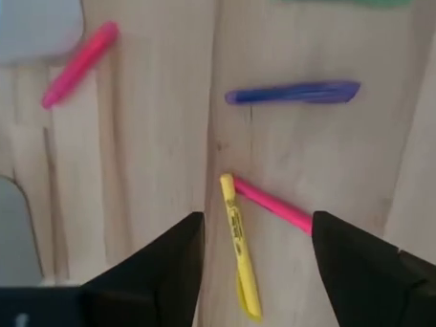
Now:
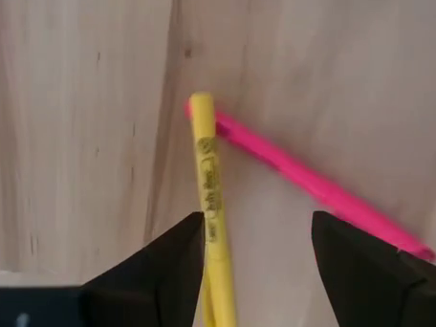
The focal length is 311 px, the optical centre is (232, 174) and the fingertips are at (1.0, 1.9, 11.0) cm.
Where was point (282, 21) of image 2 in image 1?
[271, 127]
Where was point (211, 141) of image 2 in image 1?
[233, 201]
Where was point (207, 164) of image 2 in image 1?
[232, 213]
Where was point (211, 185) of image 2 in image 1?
[235, 223]
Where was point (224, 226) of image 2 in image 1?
[245, 245]
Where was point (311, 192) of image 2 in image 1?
[298, 225]
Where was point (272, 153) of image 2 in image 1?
[270, 204]
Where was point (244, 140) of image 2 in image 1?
[253, 197]
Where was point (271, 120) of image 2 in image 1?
[269, 184]
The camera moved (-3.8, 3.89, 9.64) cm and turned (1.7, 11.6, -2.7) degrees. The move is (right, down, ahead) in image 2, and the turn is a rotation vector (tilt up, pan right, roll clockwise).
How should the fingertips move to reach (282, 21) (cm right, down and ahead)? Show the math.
In image 1: (271, 127)
Lens distortion: small
Without the rotation = (271, 127) rotated by (-1.7, -11.6, 2.7) degrees = (210, 137)
Shift in y = 137 - 21 = 116 px
Pixels from centre = 137 - 174 = -37 px
Depth = (focal length * move down - pixels from centre * move ahead) / shift = (311 * 3.89 - (-37) * 9.64) / 116 = (1209.79 - (-356.68)) / 116 = 1566.47 / 116 = 13.5 cm
Right of the camera = (x - centre x) * depth / focal length = (282 - 232) * 13.5 / 311 = 2.2 cm
Down from the camera = (y - centre y) * depth / focal length = (21 - 174) * 13.5 / 311 = -6.6 cm
Offset = (right, down, depth) - fingertips = (2.2, -6.6, 13.5) - (1.0, 1.9, 11.0) = (1.2, -8.5, 2.5) cm
Would closing now pinch that exact spot? no
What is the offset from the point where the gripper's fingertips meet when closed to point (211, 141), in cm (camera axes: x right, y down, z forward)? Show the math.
In image 1: (233, 201)
Lens distortion: small
Without the rotation = (233, 201) rotated by (-1.7, -11.6, 2.7) degrees = (168, 210)
Shift in y = 210 - 141 = 69 px
Pixels from centre = 210 - 174 = 36 px
Depth = (focal length * move down - pixels from centre * move ahead) / shift = (311 * 3.89 - 36 * 9.64) / 69 = (1209.79 - 347.04) / 69 = 862.75 / 69 = 12.5 cm
Right of the camera = (x - centre x) * depth / focal length = (211 - 232) * 12.5 / 311 = -0.8 cm
Down from the camera = (y - centre y) * depth / focal length = (141 - 174) * 12.5 / 311 = -1.3 cm
Offset = (right, down, depth) - fingertips = (-0.8, -1.3, 12.5) - (1.0, 1.9, 11.0) = (-1.8, -3.2, 1.5) cm
Would closing now pinch that exact spot? no
